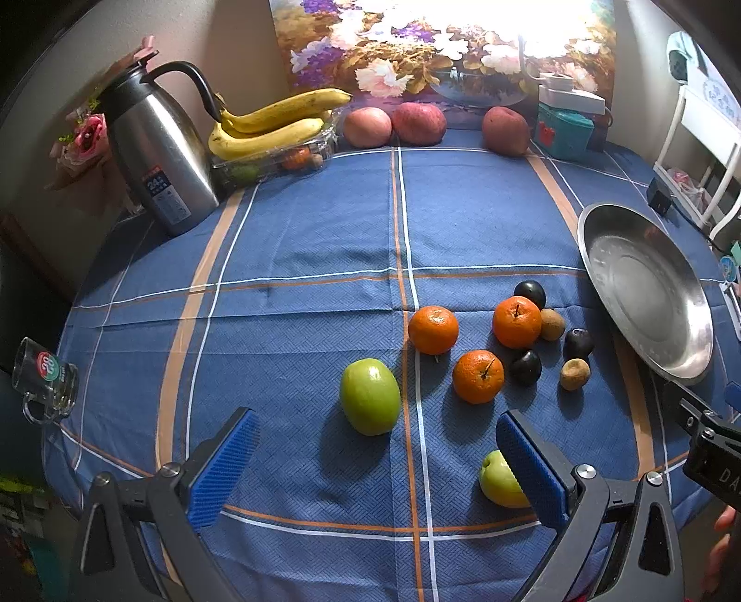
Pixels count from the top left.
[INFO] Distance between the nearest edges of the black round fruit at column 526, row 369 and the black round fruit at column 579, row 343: 4 cm
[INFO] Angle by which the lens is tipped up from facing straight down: 33 degrees
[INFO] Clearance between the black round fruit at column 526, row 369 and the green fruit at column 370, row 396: 8 cm
